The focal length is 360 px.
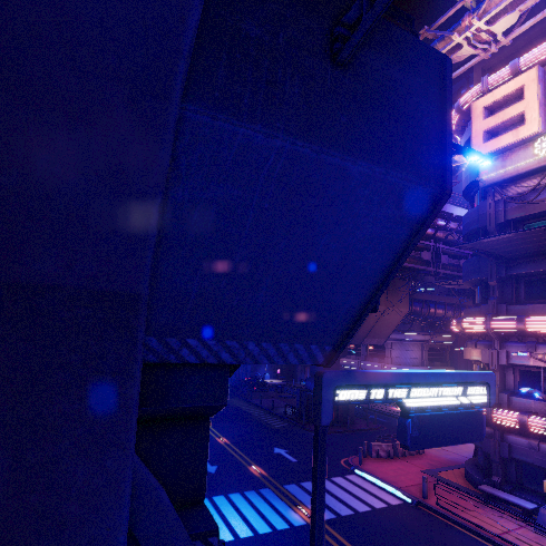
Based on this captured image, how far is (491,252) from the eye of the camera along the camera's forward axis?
1851 centimetres

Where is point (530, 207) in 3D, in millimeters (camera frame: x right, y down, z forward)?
(13290, -3289, 18864)

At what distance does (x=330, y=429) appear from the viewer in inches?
1185

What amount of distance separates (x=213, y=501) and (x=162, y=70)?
60.1ft

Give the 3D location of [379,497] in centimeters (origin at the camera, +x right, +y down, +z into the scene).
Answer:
(551, 1168, 1785)

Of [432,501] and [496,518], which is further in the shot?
[432,501]

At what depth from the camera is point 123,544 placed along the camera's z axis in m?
3.79

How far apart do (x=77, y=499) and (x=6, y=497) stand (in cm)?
66

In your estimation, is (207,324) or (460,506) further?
(460,506)

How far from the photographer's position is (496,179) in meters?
19.7

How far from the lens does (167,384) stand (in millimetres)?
7344

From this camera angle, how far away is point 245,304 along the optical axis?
689 centimetres

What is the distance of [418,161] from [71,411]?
642cm

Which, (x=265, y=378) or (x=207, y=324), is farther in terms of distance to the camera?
(x=265, y=378)

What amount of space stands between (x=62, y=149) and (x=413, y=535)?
18.3m

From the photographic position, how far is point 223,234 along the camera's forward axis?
19.0ft

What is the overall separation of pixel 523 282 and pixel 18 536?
2238cm

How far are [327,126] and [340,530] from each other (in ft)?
52.5

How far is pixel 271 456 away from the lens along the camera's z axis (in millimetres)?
23133

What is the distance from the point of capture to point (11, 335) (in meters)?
3.62

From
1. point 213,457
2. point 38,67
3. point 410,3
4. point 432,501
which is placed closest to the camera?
point 38,67

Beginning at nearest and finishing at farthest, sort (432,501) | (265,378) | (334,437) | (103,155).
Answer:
(103,155) < (432,501) < (334,437) < (265,378)

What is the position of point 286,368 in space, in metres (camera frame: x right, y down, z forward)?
(2.50, 17.47, 63.79)
